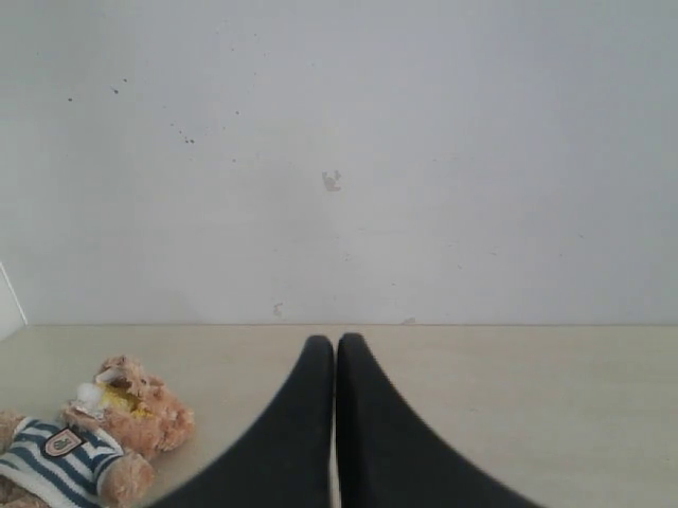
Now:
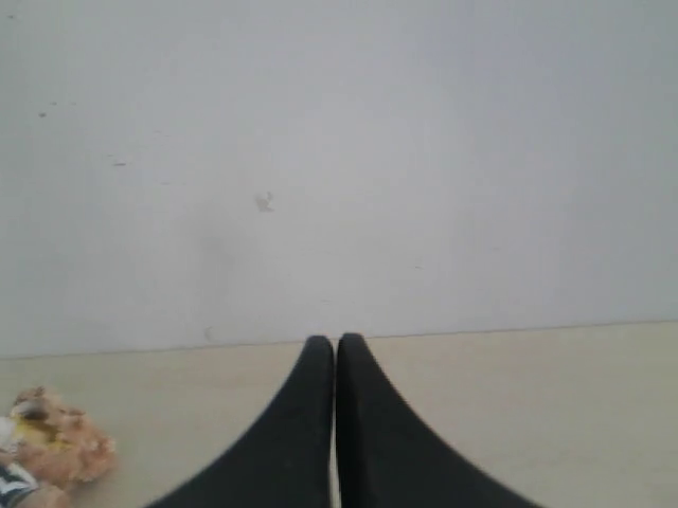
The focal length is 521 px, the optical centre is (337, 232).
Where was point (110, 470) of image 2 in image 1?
[188, 439]
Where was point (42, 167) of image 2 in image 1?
[121, 146]
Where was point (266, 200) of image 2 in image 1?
[336, 176]
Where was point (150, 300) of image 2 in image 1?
[223, 275]
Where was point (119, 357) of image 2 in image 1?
[194, 329]
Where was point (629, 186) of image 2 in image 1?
out of view
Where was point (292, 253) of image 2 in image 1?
[362, 231]
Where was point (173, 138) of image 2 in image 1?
[243, 114]
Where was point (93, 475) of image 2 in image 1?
[173, 445]
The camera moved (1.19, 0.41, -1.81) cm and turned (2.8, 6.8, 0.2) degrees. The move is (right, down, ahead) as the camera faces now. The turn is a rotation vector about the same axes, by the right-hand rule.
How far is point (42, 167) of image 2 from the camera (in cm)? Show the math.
Match in image 1: (121, 146)
Lens distortion: small
Corrected for the turn = (121, 146) rotated by (-2.8, -6.8, -0.2) degrees = (46, 169)
Parallax in x = 46 − 42 = 4 px, too small to triangulate
Depth ≈ 72.0 cm
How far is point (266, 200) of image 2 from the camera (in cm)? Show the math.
Match in image 1: (336, 176)
Lens distortion: small
Corrected for the turn = (336, 176) rotated by (-2.8, -6.8, -0.2) degrees = (274, 201)
Parallax in x = 274 − 266 = 8 px, too small to triangulate
Depth ≈ 70.1 cm
